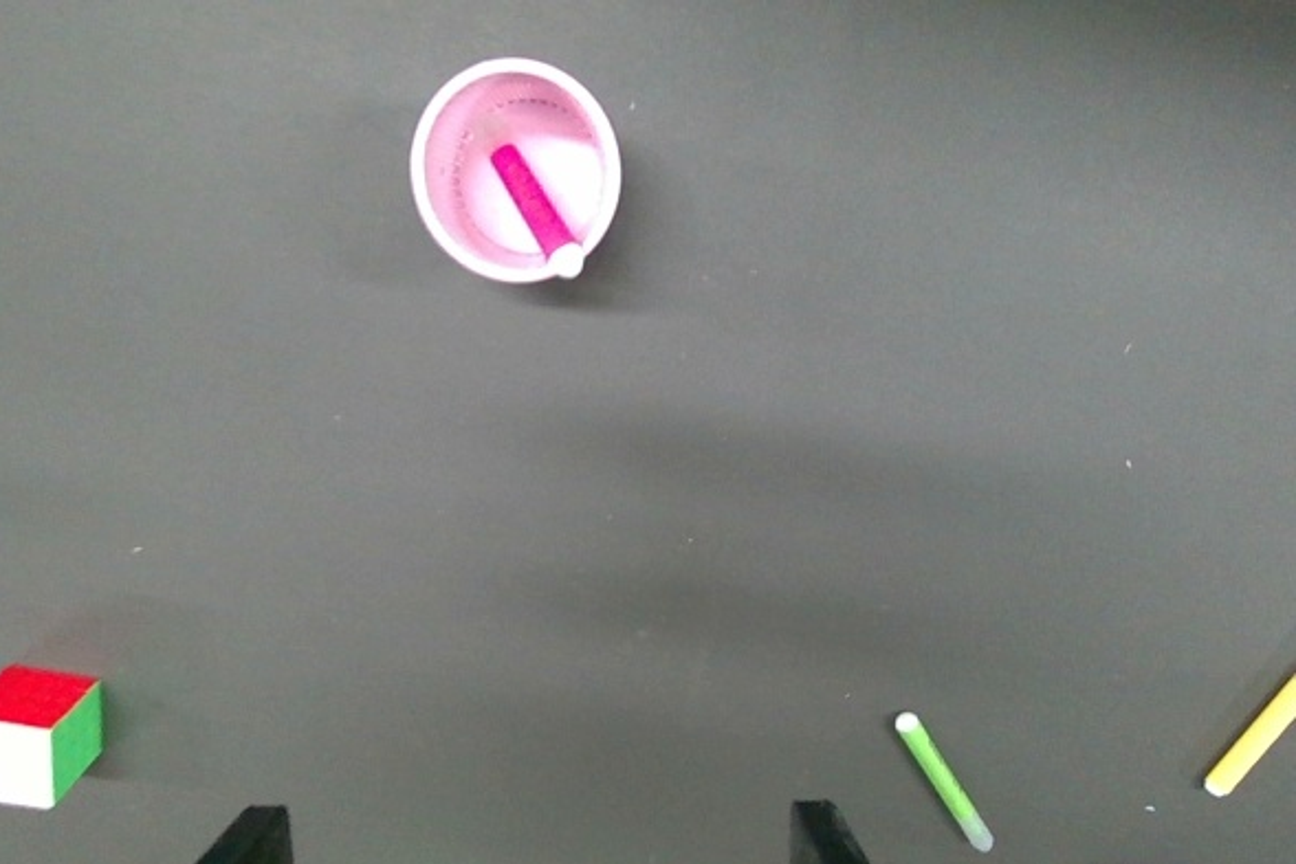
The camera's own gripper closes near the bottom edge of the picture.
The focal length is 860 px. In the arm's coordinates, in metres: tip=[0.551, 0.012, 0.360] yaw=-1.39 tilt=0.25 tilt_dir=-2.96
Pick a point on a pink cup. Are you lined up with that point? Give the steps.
Pink cup: pixel (526, 104)
Spot straight below the gripper: (580, 442)
Gap right in the image ≈ -0.022 m
Gap up in the image ≈ 0.179 m
Image right, in the arm's axes = (cos(yaw), sin(yaw)) = (cos(-1.39), sin(-1.39)) = (0.180, -0.984)
Image up, in the arm's axes = (-sin(yaw), cos(yaw)) = (0.984, 0.180)
Move = gap right * image right + gap up * image up = -0.022 * (0.180, -0.984) + 0.179 * (0.984, 0.180) = (0.172, 0.054) m
Goal = tip + move = (0.551, 0.012) + (0.172, 0.054) = (0.723, 0.066) m
Distance to move = sqrt(0.172^2 + 0.054^2) = 0.180 m
Lined up (within 0.02 m)? 0.180 >= 0.02, so no
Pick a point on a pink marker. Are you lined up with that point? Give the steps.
Pink marker: pixel (555, 240)
Spot straight below the gripper: (580, 442)
Gap right in the image ≈ -0.007 m
Gap up in the image ≈ 0.114 m
Image right, in the arm's axes = (cos(yaw), sin(yaw)) = (cos(-1.39), sin(-1.39)) = (0.180, -0.984)
Image up, in the arm's axes = (-sin(yaw), cos(yaw)) = (0.984, 0.180)
Move = gap right * image right + gap up * image up = -0.007 * (0.180, -0.984) + 0.114 * (0.984, 0.180) = (0.111, 0.027) m
Goal = tip + move = (0.551, 0.012) + (0.111, 0.027) = (0.662, 0.039) m
Distance to move = sqrt(0.111^2 + 0.027^2) = 0.114 m
Lined up (within 0.02 m)? 0.114 >= 0.02, so no
